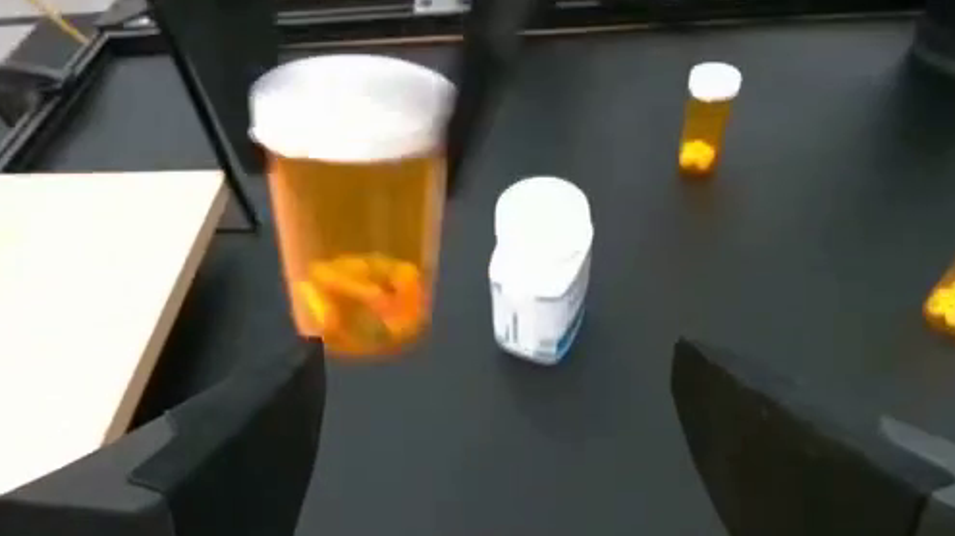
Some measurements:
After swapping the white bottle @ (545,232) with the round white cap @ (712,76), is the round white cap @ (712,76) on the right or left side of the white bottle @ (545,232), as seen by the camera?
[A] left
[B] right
A
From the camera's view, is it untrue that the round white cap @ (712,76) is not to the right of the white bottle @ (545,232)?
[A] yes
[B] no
A
